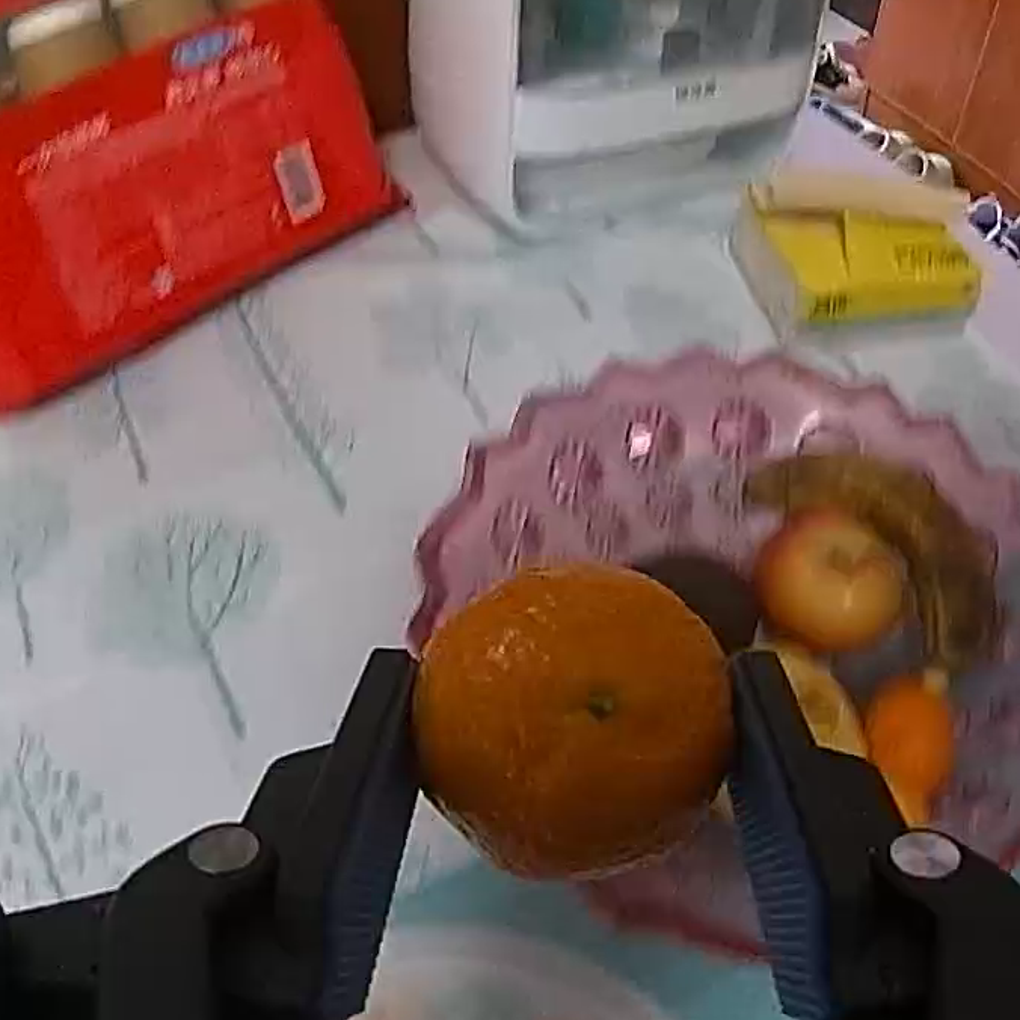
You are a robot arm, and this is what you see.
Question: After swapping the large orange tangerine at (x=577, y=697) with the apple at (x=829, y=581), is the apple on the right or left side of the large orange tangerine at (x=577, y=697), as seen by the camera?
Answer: Left.

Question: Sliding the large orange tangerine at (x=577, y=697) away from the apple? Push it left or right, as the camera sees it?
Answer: Left.

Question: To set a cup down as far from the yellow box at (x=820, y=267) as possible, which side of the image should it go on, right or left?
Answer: Left.

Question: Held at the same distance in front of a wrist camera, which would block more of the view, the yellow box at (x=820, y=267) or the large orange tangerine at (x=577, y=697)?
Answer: The yellow box.

